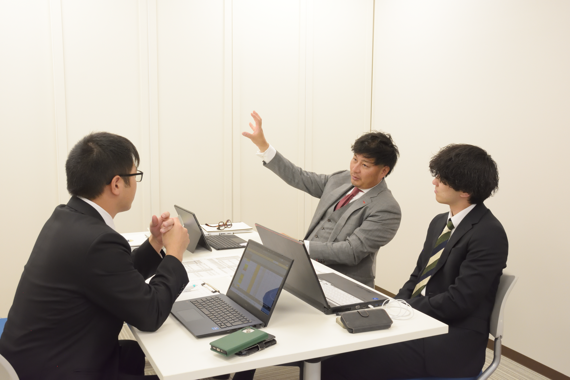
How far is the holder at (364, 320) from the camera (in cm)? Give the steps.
Edges: (339, 324), (390, 317)
Actual size: about 15.7 cm
Apparent size = sqrt((390 - 339)^2 + (324 - 317)^2) = 51 px
Focal length: about 570 px
Distance from the camera = focal length * actual size / apparent size = 570 * 15.7 / 51 = 175.5 cm
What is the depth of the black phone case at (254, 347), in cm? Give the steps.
Edges: (234, 354), (274, 337)
Actual size: about 12.2 cm
Apparent size = sqrt((274 - 234)^2 + (354 - 337)^2) = 43 px
Distance from the camera = focal length * actual size / apparent size = 570 * 12.2 / 43 = 161.7 cm
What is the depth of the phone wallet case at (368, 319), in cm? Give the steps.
Edges: (339, 323), (389, 317)
Actual size: about 15.6 cm
Apparent size = sqrt((389 - 339)^2 + (323 - 317)^2) = 50 px
Distance from the camera = focal length * actual size / apparent size = 570 * 15.6 / 50 = 177.8 cm
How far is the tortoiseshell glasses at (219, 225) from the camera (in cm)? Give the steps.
Edges: (204, 224), (230, 220)
Actual size: about 14.8 cm
Apparent size = sqrt((230 - 204)^2 + (224 - 220)^2) = 26 px
Distance from the camera = focal length * actual size / apparent size = 570 * 14.8 / 26 = 324.5 cm
